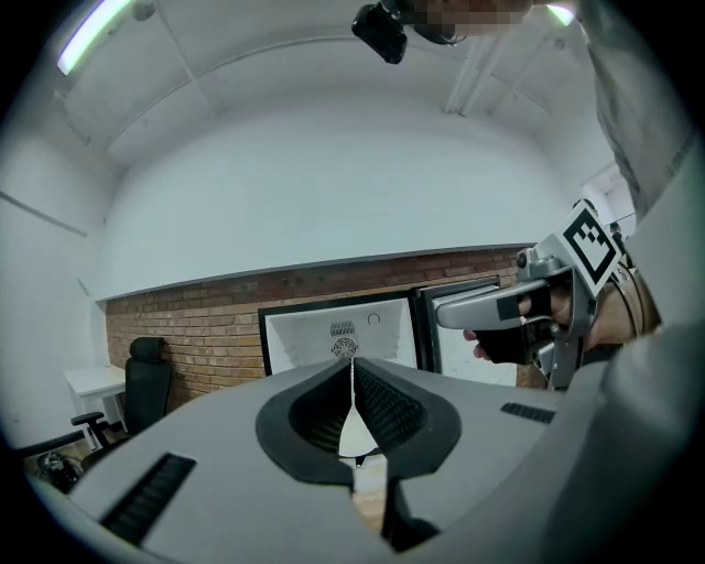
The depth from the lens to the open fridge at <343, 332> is 59 centimeters.
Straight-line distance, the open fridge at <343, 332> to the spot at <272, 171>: 93 centimeters.
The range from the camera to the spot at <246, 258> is 71 centimeters.
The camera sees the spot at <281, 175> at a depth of 78 centimeters.
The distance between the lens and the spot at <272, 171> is 79 centimeters.
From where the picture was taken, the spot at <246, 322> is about 78 centimeters away.
